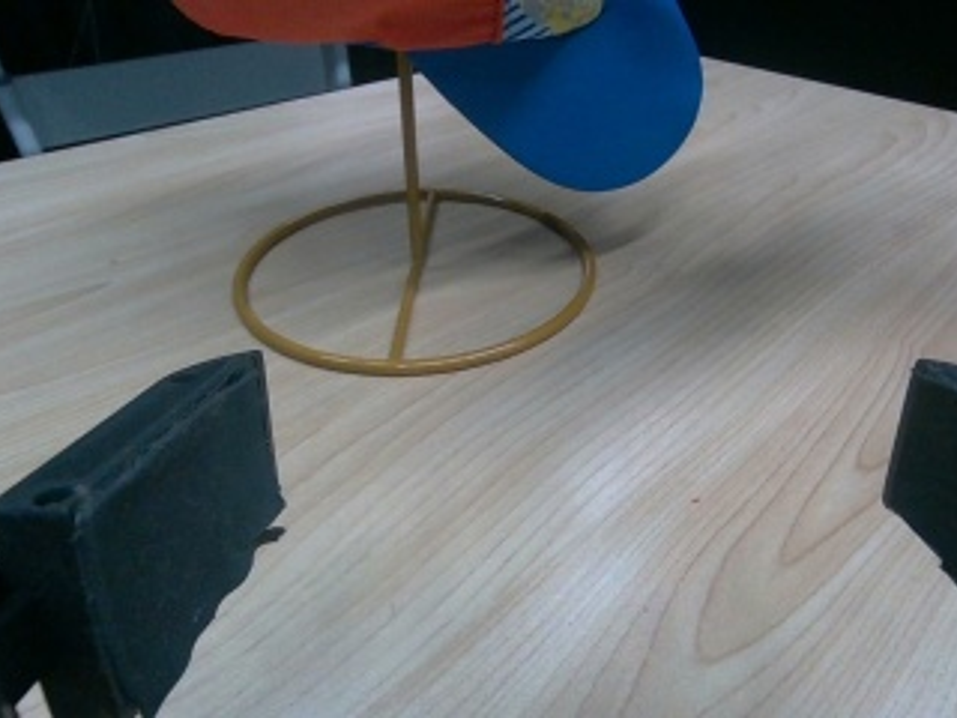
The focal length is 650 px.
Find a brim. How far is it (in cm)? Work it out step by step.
Pixel: (578, 97)
Opposite edges: (480, 129), (697, 71)
Apparent size = √((697 - 480)² + (129 - 71)²) = 225 px
Real size ≈ 9.4 cm
Depth = focal length · real size / apparent size = 650 · 9.4 / 225 = 27.2 cm
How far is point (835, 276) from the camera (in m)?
0.298
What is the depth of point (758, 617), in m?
0.162
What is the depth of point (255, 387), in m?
0.082
